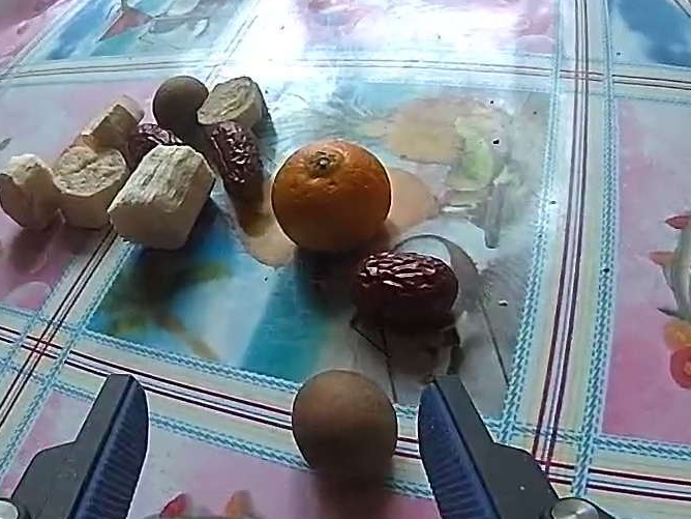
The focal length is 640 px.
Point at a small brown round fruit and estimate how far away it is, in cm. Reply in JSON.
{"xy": [346, 428], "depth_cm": 13.2}
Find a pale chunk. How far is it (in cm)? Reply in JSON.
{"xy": [155, 208], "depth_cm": 19.1}
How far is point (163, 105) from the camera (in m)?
0.235
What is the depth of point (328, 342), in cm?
16.9
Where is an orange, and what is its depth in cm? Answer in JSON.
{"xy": [328, 199], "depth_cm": 17.2}
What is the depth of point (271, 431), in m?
0.156
